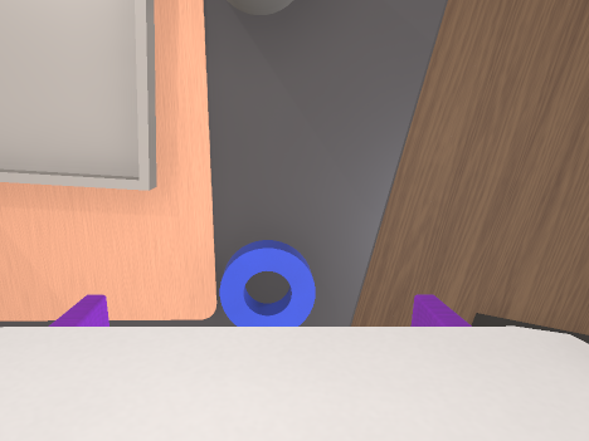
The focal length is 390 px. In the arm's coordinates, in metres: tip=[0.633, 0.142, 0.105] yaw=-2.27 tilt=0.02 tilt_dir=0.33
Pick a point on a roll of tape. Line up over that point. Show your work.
Roll of tape: at (267, 260)
Going straight down, the gripper lands at: (264, 205)
Error right in the picture ≈ 0.002 m
Error up in the picture ≈ -0.034 m
Picture right, in the arm's axes = (cos(yaw), sin(yaw)) = (cos(-2.27), sin(-2.27)) = (-0.644, -0.765)
Picture up, in the arm's axes = (-sin(yaw), cos(yaw)) = (0.765, -0.644)
Move = error right · picture right + error up · picture up = 0.002 · (-0.644, -0.765) + (-0.034) · (0.765, -0.644) = (-0.027, 0.020) m
Goal = tip + move = (0.633, 0.142) + (-0.027, 0.020) = (0.606, 0.162) m
Length of the move = √((-0.027)² + 0.020²) = 0.034 m
Lined up already (within 0.02 m)? 0.034 ≥ 0.02, so no
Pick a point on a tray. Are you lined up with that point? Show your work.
Tray: at (9, 57)
Going straight down, the gripper lands at: (264, 205)
Error right in the picture ≈ -0.153 m
Error up in the picture ≈ 0.091 m
Picture right, in the arm's axes = (cos(yaw), sin(yaw)) = (cos(-2.27), sin(-2.27)) = (-0.644, -0.765)
Picture up, in the arm's axes = (-sin(yaw), cos(yaw)) = (0.765, -0.644)
Move = error right · picture right + error up · picture up = -0.153 · (-0.644, -0.765) + 0.091 · (0.765, -0.644) = (0.168, 0.058) m
Goal = tip + move = (0.633, 0.142) + (0.168, 0.058) = (0.801, 0.200) m
Length of the move = √(0.168² + 0.058²) = 0.178 m
Lined up (within 0.02 m)? 0.178 ≥ 0.02, so no
